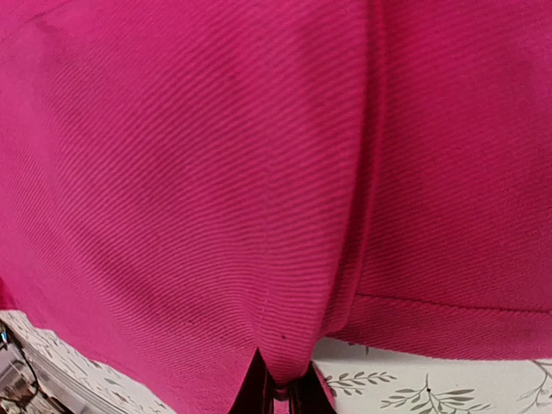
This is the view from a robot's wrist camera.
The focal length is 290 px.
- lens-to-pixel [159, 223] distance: 3.2 inches.
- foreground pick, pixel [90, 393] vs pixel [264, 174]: Pixel [264, 174].
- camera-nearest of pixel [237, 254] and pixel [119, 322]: Pixel [237, 254].
